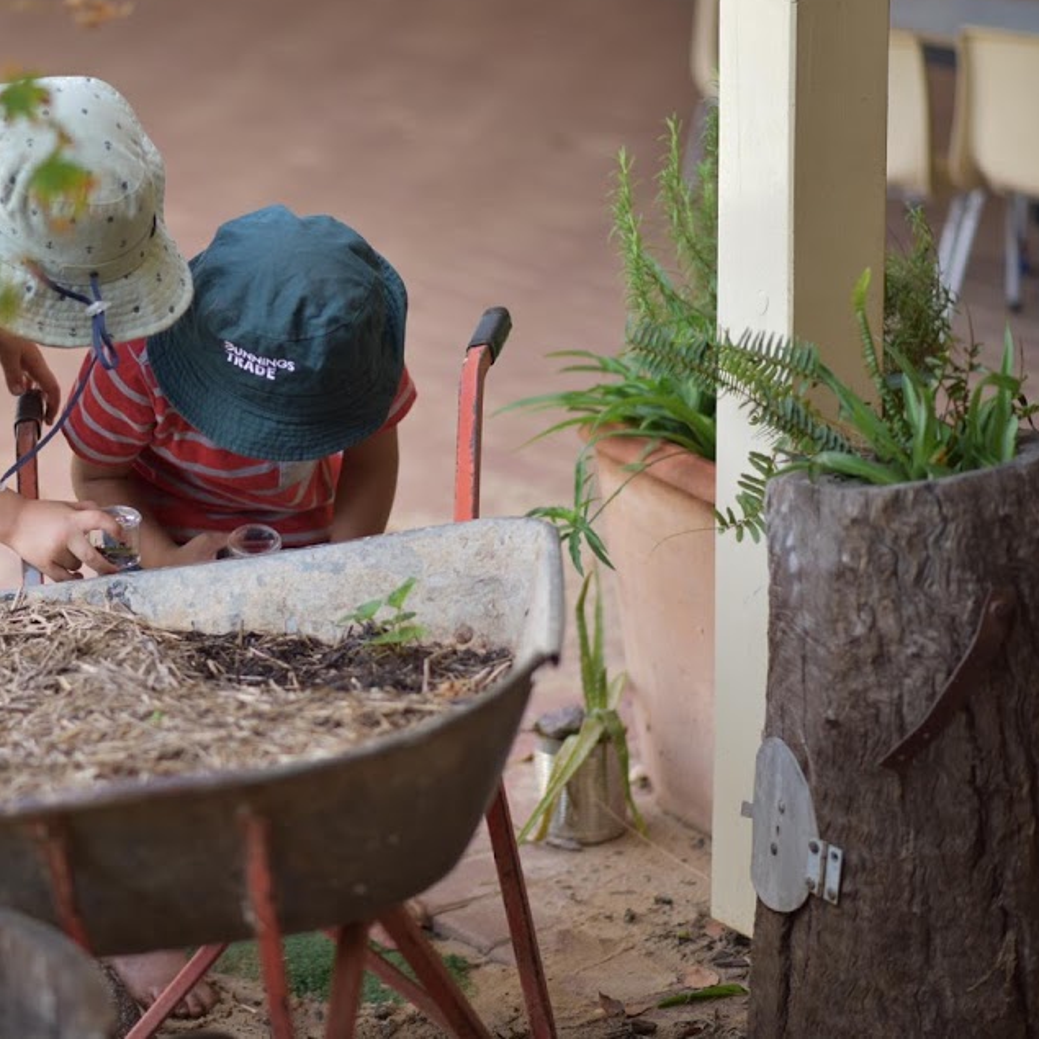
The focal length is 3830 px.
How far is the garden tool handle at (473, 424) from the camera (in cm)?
485.5
